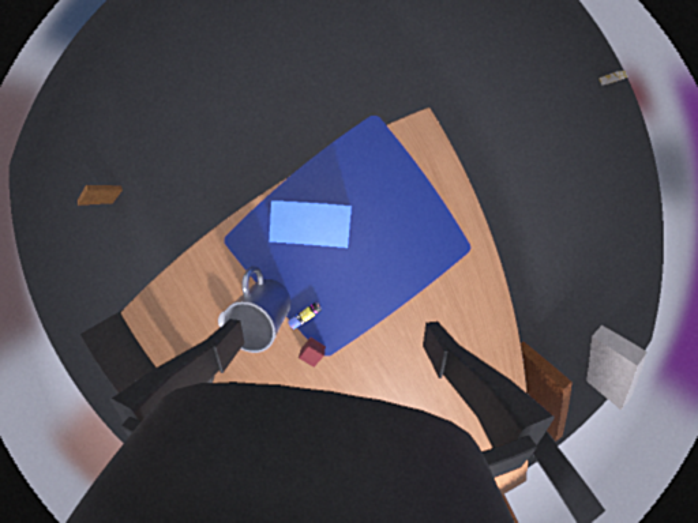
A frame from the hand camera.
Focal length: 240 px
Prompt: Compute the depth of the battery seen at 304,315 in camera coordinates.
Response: Roughly 41.5 cm from the viewpoint.

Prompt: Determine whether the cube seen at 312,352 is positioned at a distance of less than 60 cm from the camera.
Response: Yes

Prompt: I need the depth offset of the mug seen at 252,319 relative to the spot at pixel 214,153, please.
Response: About -73.3 cm.

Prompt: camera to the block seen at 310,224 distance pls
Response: Roughly 35.1 cm.

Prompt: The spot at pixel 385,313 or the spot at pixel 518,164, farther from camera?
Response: The spot at pixel 518,164 is the more distant one.

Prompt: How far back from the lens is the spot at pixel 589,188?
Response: Estimated at 121.8 cm.

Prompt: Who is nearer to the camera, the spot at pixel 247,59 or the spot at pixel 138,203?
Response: The spot at pixel 247,59 is closer.

